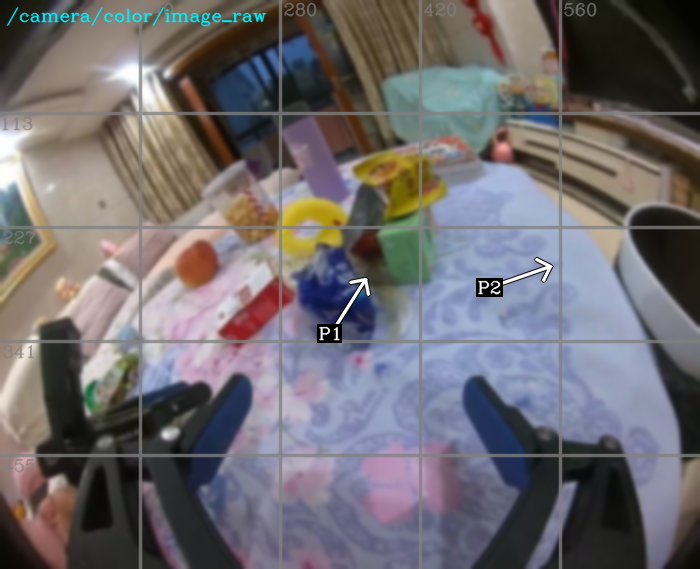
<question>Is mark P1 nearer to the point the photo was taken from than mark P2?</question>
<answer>no</answer>
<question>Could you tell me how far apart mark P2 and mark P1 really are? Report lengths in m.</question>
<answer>0.159 meters</answer>
